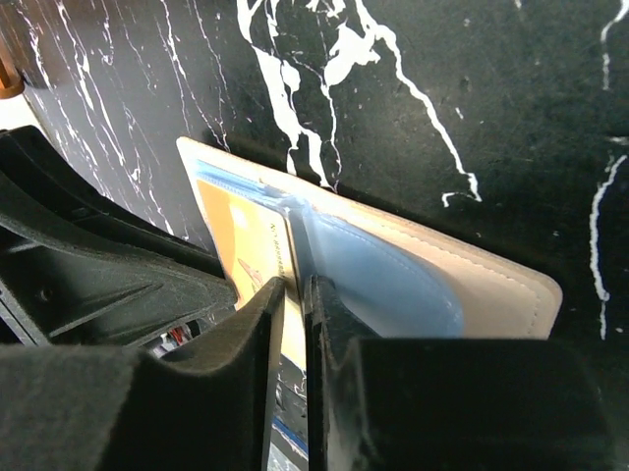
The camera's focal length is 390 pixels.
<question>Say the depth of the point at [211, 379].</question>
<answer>Maybe 1.7 inches.</answer>
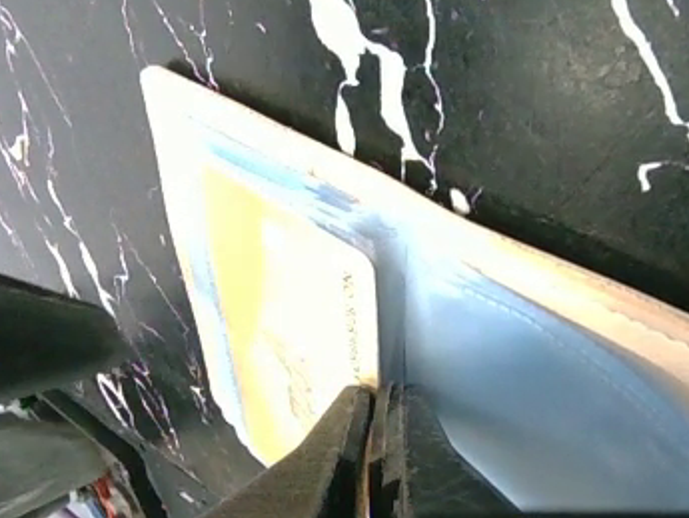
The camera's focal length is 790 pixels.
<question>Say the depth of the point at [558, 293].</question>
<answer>Maybe 4.4 inches.</answer>
